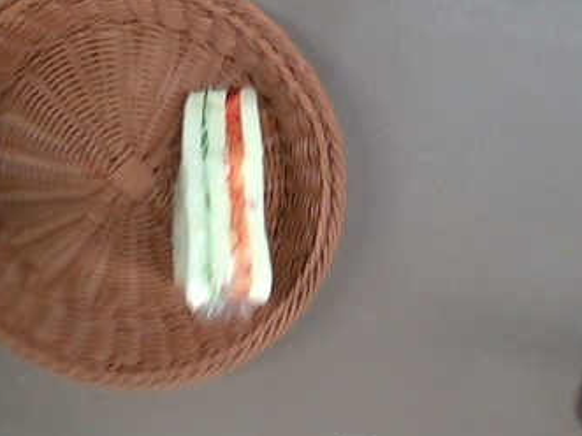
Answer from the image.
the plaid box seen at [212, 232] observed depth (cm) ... not in frame
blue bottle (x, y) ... no blue bottle in view
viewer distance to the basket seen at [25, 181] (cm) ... 48
